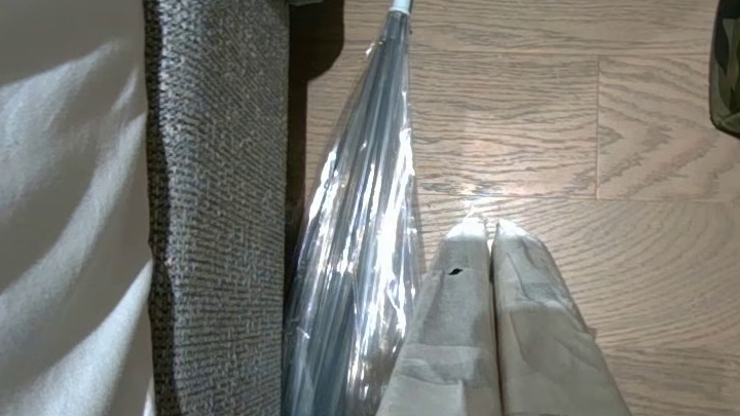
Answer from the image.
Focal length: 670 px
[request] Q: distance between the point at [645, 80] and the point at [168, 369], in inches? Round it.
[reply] 19 inches
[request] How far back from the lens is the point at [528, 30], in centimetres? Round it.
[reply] 61 centimetres
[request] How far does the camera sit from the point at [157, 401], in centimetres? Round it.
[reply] 28 centimetres
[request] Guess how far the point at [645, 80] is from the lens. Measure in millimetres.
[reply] 592 millimetres
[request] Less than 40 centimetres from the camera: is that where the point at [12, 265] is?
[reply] yes
